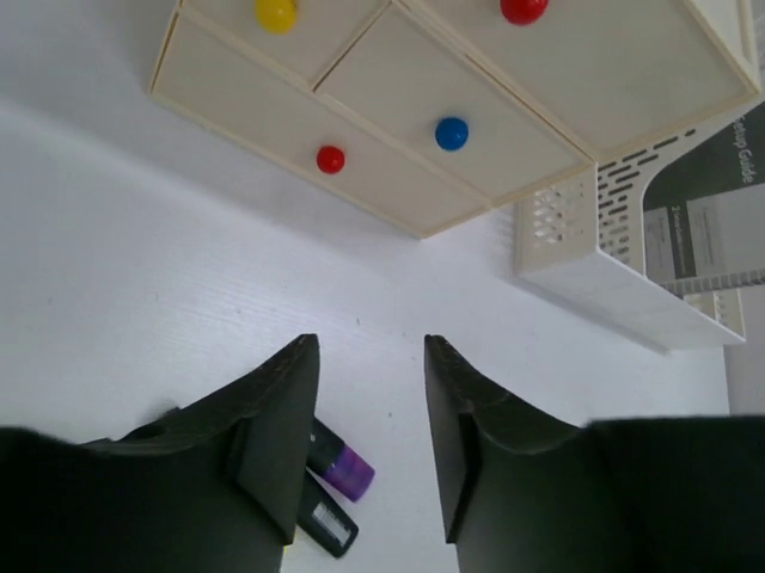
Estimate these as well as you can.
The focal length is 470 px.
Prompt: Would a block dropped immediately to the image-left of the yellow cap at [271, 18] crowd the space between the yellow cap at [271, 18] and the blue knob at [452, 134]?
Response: No.

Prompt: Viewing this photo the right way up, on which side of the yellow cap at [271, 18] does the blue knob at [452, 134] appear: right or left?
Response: Right.

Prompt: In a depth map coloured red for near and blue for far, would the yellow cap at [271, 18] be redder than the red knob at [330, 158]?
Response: Yes.

